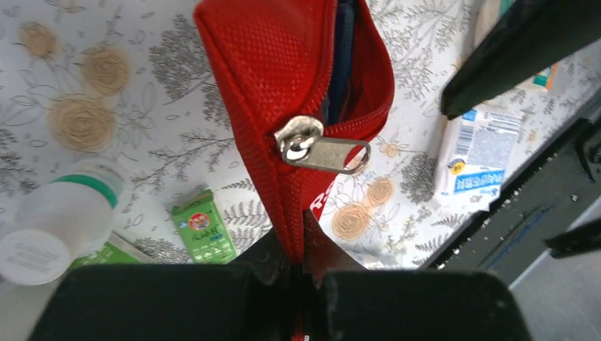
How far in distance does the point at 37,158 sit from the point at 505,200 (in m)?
0.458

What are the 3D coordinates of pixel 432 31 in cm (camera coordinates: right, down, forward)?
(11.8, -12.4, 27.3)

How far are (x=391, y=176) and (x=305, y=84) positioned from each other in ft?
0.819

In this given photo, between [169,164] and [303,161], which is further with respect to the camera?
[169,164]

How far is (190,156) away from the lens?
24.4 centimetres

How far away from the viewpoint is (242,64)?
0.064 m

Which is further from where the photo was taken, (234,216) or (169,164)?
(234,216)

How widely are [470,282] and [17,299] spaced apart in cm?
31.9

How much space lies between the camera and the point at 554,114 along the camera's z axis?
347 mm

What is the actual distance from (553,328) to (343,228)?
438 millimetres

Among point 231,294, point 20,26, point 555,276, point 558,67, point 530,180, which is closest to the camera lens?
point 231,294

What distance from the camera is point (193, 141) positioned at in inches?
9.49

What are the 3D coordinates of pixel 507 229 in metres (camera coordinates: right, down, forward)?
(0.258, 0.073, 0.378)

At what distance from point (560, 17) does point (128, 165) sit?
252 mm

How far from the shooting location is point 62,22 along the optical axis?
197 mm

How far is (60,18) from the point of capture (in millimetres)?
196

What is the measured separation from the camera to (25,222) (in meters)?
0.142

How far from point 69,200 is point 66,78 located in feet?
0.311

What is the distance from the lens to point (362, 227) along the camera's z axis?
313 mm

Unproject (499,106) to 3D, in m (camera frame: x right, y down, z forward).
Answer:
(0.208, -0.067, 0.320)

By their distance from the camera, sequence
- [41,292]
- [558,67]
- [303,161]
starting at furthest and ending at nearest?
[558,67]
[41,292]
[303,161]

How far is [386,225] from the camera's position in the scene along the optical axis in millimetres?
321
